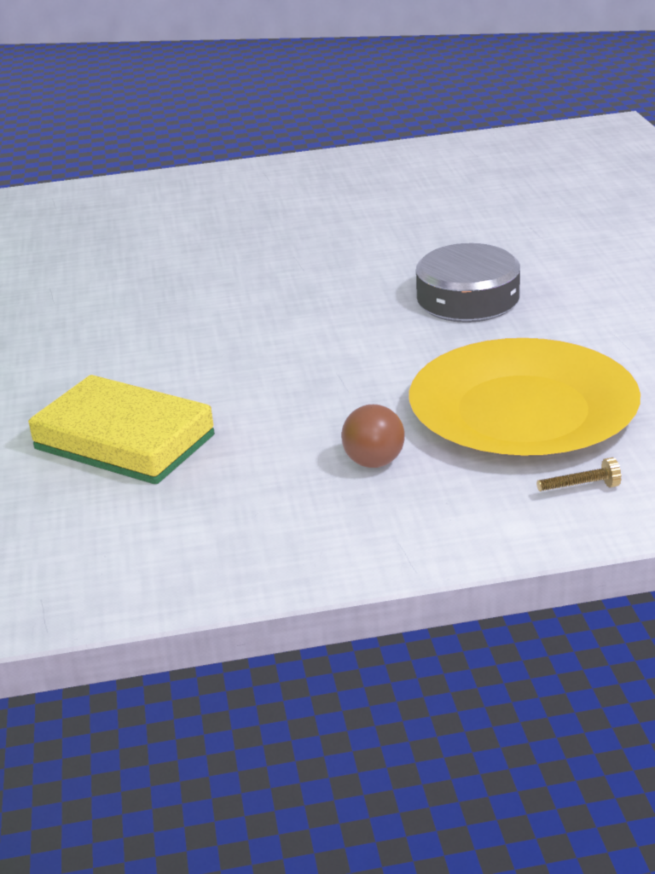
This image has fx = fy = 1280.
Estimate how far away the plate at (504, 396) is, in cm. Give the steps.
Real span ≈ 16.0 cm
Edges: (409, 396), (640, 396)
Span in pixels = 640 − 409 = 231 px
Distance from the camera = focal length × real span / span in pixels = 1280 × 16.0 / 231 = 88.7 cm
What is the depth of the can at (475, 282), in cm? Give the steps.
Real span ≈ 8.3 cm
Edges: (416, 282), (519, 282)
Span in pixels = 519 − 416 = 103 px
Distance from the camera = focal length × real span / span in pixels = 1280 × 8.3 / 103 = 103.1 cm
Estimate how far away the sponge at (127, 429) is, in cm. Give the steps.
Real span ≈ 11.6 cm
Edges: (44, 408), (197, 448)
Span in pixels = √((197 − 44)² + (448 − 408)²) = 158 px
Distance from the camera = focal length × real span / span in pixels = 1280 × 11.6 / 158 = 94.0 cm
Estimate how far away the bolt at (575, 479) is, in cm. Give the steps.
Real span ≈ 5.4 cm
Edges: (537, 487), (620, 470)
Span in pixels = √((620 − 537)² + (487 − 470)²) = 85 px
Distance from the camera = focal length × real span / span in pixels = 1280 × 5.4 / 85 = 81.3 cm
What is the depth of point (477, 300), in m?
1.02
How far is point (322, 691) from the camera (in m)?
1.57
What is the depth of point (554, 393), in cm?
92.5
